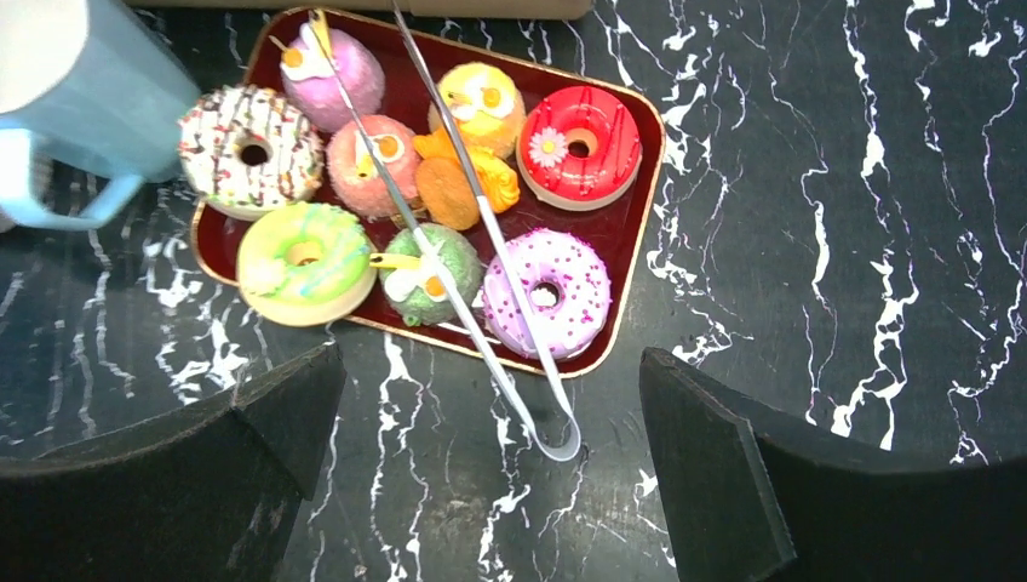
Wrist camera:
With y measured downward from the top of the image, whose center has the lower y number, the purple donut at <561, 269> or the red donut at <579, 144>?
The red donut
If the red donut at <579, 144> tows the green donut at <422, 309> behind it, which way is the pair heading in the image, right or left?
Right
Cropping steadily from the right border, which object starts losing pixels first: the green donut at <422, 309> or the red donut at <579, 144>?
The red donut
